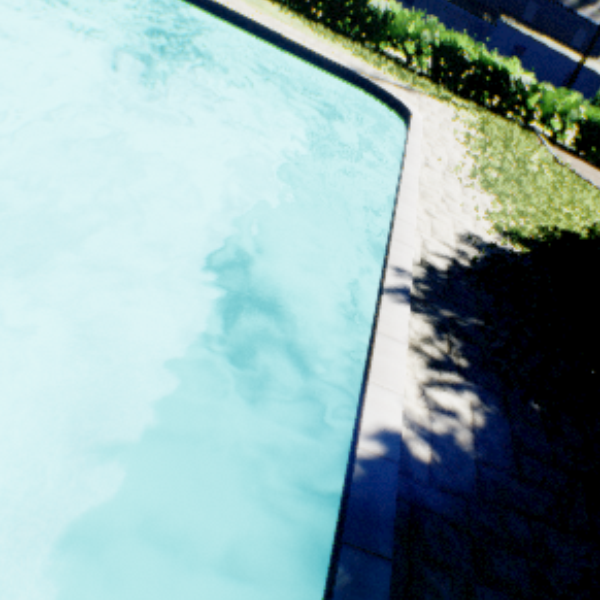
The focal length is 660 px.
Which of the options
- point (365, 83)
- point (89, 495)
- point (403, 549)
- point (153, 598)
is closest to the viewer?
point (403, 549)

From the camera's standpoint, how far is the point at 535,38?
51.5 metres

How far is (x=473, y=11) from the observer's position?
52.0m

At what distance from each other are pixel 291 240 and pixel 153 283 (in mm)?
4353

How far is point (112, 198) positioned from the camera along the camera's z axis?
12128 mm

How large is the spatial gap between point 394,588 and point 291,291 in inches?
325

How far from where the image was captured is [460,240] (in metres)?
9.30

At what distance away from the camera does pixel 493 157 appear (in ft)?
52.3

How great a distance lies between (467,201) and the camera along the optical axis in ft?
37.3

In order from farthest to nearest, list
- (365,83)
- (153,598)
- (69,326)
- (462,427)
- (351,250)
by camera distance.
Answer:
(365,83)
(351,250)
(69,326)
(153,598)
(462,427)

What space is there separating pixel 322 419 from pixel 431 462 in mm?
2955

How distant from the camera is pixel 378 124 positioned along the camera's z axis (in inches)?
716

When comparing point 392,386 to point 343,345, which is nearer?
point 392,386

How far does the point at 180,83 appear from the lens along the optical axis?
1952 cm

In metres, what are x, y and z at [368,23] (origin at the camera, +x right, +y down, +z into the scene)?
(2.71, -10.49, 24.78)

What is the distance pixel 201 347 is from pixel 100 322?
1244 mm

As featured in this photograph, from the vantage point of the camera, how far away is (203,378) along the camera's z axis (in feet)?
27.7

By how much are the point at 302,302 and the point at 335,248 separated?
331 centimetres

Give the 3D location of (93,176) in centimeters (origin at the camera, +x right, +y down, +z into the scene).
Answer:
(-356, -224, 1269)

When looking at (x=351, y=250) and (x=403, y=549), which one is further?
(x=351, y=250)

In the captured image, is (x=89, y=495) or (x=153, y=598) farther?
(x=89, y=495)

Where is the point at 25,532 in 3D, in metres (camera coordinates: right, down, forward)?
(-2.10, 1.84, 5.74)

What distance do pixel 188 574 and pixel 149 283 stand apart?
197 inches
